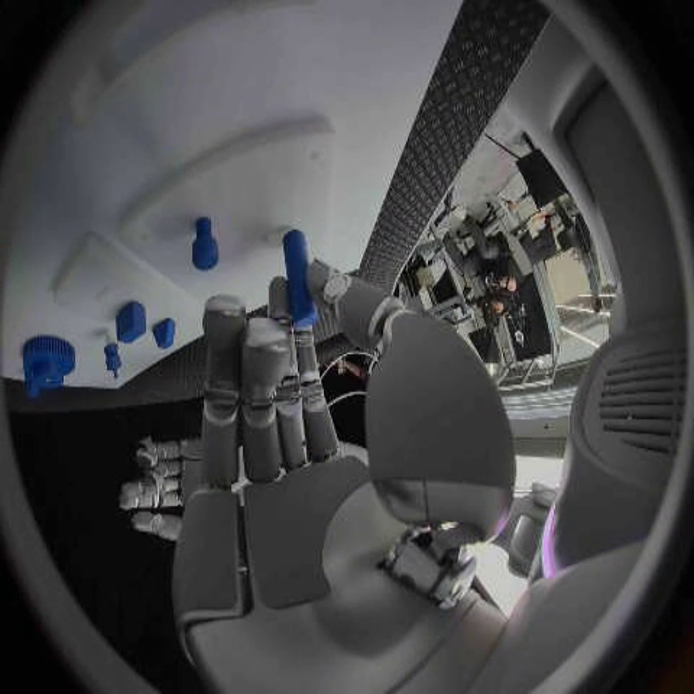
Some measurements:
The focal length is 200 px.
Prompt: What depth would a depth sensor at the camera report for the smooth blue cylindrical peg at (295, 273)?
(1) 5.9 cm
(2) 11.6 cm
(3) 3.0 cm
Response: (2) 11.6 cm

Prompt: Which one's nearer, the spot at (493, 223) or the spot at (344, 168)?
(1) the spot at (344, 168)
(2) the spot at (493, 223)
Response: (1) the spot at (344, 168)

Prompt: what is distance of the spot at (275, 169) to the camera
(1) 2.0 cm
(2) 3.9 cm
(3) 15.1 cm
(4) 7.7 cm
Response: (4) 7.7 cm

